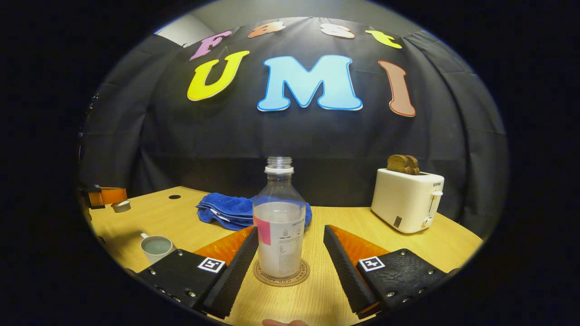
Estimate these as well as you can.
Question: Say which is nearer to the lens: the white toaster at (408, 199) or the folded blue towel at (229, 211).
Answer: The white toaster sits closer.

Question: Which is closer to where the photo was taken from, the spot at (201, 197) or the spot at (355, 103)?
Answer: Looks like the spot at (355, 103).

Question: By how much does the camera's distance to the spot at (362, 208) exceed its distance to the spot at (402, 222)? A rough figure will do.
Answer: About 19 cm.

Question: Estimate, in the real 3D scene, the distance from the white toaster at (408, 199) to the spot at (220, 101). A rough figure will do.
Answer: It's about 74 cm.

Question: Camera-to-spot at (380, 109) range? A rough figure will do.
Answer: It's roughly 40 cm from the lens.

